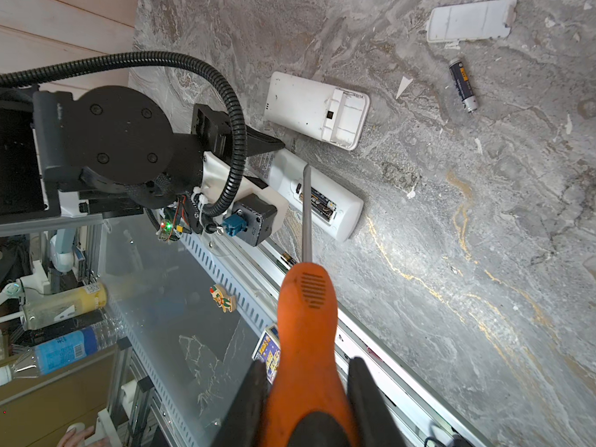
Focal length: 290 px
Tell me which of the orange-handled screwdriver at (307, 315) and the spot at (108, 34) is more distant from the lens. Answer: the spot at (108, 34)
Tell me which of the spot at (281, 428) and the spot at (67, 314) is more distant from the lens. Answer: the spot at (67, 314)
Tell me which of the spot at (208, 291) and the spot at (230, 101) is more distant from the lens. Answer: the spot at (208, 291)
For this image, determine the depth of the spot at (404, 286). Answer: 28.8cm
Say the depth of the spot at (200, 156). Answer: 27.7cm
